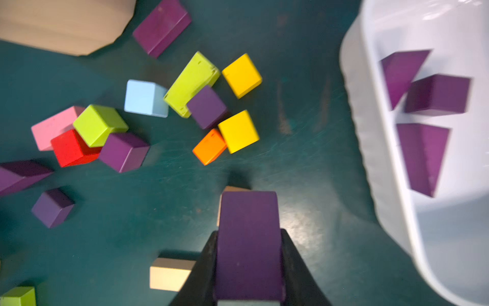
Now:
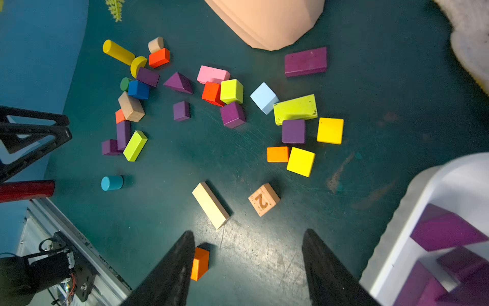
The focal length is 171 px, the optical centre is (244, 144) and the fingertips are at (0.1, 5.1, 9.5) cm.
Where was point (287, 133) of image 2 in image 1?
[201, 115]
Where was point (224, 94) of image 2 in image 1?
[89, 136]
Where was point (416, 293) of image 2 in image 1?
[418, 151]
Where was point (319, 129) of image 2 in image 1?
[231, 83]
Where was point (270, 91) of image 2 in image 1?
[146, 84]
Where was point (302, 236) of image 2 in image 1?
[299, 202]
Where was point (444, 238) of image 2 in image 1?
[398, 85]
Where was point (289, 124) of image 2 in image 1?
[196, 103]
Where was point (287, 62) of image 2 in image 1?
[142, 39]
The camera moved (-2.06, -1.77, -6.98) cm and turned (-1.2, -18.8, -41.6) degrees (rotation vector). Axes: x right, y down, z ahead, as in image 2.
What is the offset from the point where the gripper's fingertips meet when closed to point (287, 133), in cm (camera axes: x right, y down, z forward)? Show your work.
Same point in image 1: (201, 115)
Lens distortion: small
Corrected for the turn = (201, 115) rotated by (1.2, 18.8, 41.6) degrees = (284, 110)
Parallax in y = 110 - 133 = -23 px
Pixels from centre = 110 - 144 = -34 px
Depth = (focal length * move down - pixels from centre * move ahead) / parallax = (171 * (-1.77) - (-34) * (-6.98)) / (-23) = (-302.67 - 237.32) / (-23) = -539.99 / (-23) = 23.5 cm
Right of the camera ≈ 5.8 cm
Down from the camera ≈ -1.4 cm
Offset = (right, down, depth) - fingertips = (5.8, -1.4, 23.5) - (0.1, 5.1, 9.5) = (5.7, -6.5, 14.0) cm
Between the fingers? no
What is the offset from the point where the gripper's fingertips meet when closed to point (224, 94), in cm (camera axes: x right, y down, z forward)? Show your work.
Same point in image 1: (89, 136)
Lens distortion: small, but non-square pixels can throw off triangulation
Depth ≈ 28.4 cm
Right of the camera ≈ -3.4 cm
Down from the camera ≈ -7.8 cm
Offset = (right, down, depth) - fingertips = (-3.4, -7.8, 28.4) - (0.1, 5.1, 9.5) = (-3.5, -12.9, 18.9) cm
Between the fingers? no
